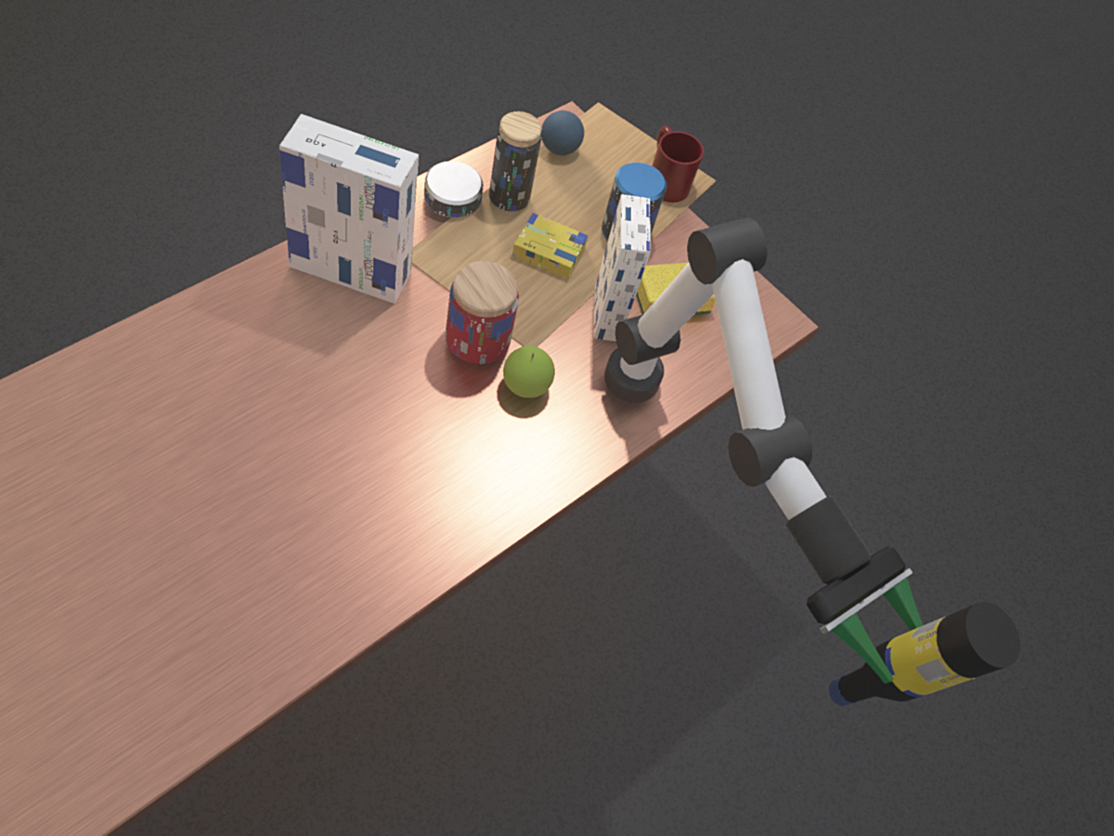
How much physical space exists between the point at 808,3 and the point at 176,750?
2.691 m

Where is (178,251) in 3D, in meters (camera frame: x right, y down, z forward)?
(-0.789, -0.347, 2.271)

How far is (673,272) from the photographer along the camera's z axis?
1.538 metres

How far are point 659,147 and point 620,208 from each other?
267 mm

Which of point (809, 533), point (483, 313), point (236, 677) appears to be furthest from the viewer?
point (483, 313)

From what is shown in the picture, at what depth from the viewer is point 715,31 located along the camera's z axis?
2.935 m

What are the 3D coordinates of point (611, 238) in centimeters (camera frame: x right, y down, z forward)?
(7.2, -23.8, 144.0)

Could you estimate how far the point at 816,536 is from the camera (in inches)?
42.39

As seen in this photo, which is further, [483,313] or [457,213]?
[457,213]

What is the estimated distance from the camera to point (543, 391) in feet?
4.620

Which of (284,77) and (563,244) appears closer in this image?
(563,244)

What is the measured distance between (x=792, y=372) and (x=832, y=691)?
4.182 feet

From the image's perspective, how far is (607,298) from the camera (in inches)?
56.16

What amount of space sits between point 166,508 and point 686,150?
2.995ft

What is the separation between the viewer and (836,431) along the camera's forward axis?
2.282m

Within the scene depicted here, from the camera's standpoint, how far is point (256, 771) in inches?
68.68

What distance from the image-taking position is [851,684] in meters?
1.125
